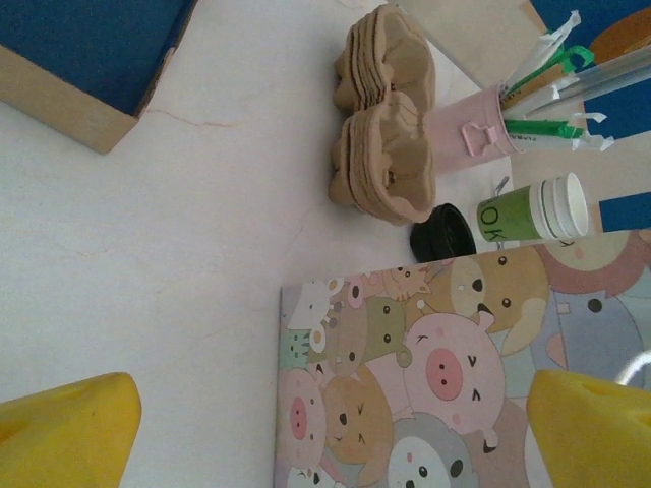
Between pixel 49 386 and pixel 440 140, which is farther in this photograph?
pixel 440 140

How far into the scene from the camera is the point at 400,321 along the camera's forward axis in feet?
0.792

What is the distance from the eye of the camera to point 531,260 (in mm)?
194

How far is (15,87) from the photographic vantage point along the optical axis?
0.206 metres

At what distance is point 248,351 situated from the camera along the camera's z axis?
1.017ft

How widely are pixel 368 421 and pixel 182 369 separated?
12.9 cm

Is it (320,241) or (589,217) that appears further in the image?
(589,217)

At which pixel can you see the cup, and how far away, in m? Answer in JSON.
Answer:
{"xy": [529, 212], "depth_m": 0.551}

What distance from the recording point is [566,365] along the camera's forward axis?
176 mm

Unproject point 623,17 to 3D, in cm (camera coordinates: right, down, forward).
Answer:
(47.4, -36.1, 63.4)

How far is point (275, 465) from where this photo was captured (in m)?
0.305

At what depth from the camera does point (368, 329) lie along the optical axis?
258 mm

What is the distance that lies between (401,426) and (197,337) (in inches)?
5.89

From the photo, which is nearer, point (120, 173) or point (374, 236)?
point (120, 173)

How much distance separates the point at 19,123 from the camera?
8.95 inches

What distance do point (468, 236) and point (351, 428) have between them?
339 millimetres

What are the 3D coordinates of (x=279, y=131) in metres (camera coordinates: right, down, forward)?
(-0.043, -0.103, 0.370)

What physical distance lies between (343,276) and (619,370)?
0.258 metres
